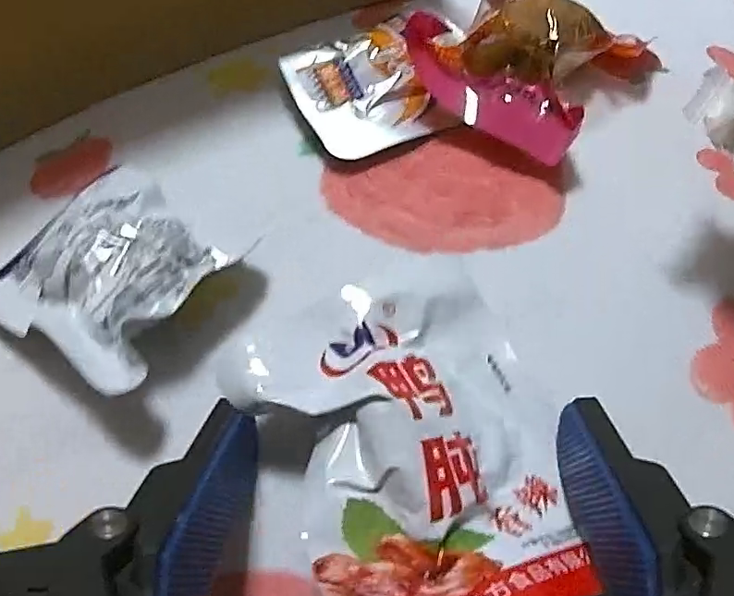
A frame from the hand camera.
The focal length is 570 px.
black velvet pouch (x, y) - Not visible.
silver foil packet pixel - column 110, row 277
